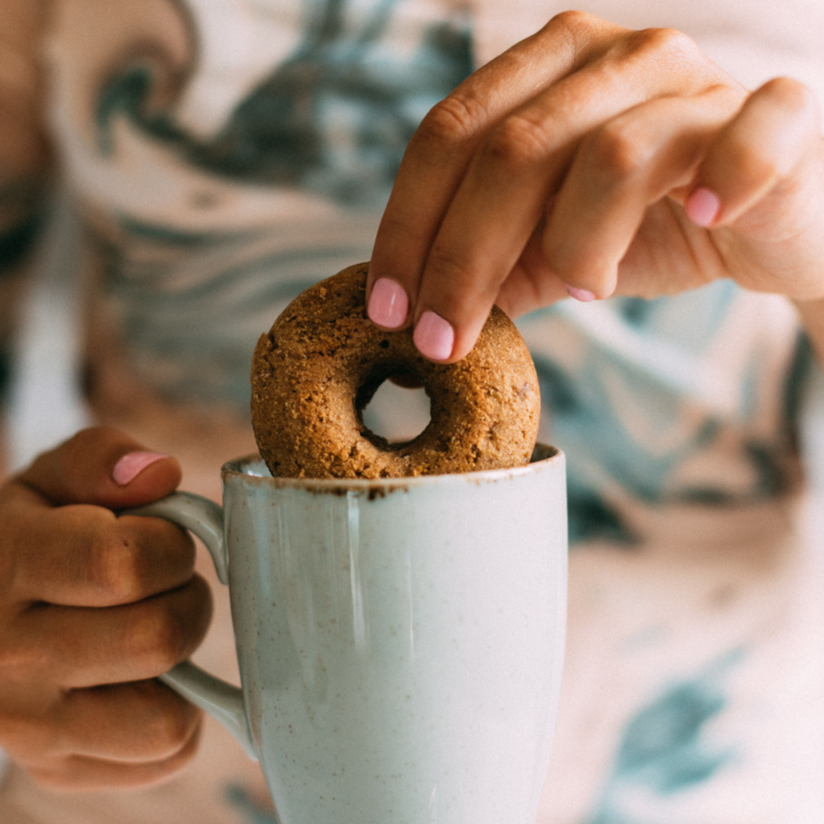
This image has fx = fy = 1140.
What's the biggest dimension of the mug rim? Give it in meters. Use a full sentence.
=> At its longest, the mug rim measures roughly 0.08 meters.
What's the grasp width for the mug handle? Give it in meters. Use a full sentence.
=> The breadth of the mug handle is about 0.03 meters.
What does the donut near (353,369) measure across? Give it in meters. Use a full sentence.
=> The breadth of the donut near (353,369) is about 0.07 meters.
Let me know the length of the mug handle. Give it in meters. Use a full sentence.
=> In real life, the mug handle is about 0.07 meters long.
